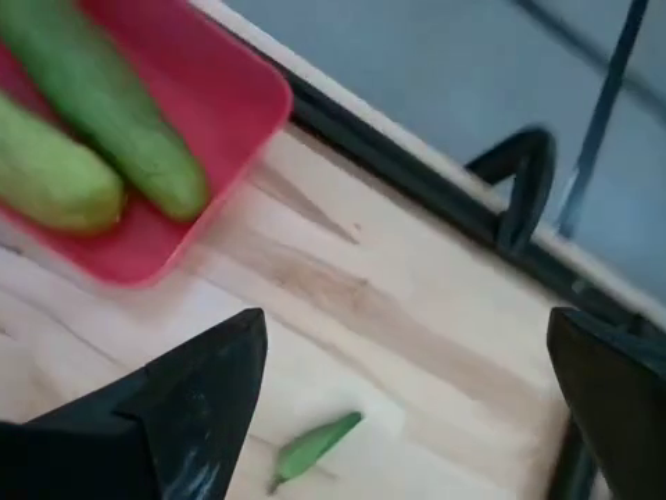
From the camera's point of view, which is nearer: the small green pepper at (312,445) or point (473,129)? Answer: The small green pepper at (312,445) is closer to the camera.
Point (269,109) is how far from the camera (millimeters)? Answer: About 236 millimeters from the camera.
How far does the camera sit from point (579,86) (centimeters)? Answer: About 147.1 centimeters.
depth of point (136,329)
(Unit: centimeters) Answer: Around 24.7 centimeters.
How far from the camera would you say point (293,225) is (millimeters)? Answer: I'd say 281 millimeters.
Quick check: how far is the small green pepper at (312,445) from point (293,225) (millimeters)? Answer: It's about 127 millimeters.
